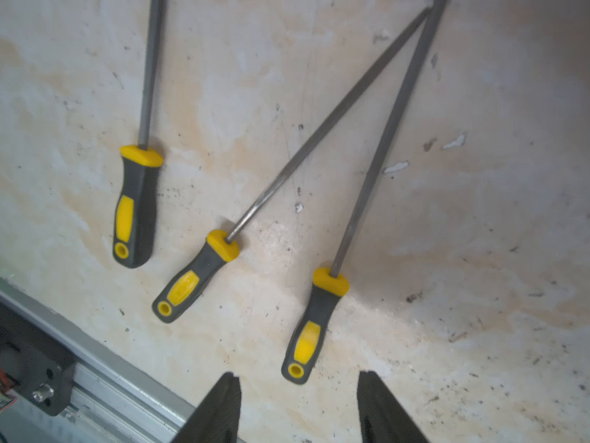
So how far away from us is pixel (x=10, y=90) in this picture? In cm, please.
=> It's 13.8 centimetres away.
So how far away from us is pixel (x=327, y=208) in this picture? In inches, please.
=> Approximately 4.3 inches.
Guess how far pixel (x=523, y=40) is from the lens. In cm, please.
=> It's 7.7 centimetres away.
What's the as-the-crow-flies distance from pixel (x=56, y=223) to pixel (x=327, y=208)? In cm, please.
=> That's roughly 16.9 centimetres.
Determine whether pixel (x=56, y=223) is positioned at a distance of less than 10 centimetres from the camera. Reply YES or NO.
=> NO
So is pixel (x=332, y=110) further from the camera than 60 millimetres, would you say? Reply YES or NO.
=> YES
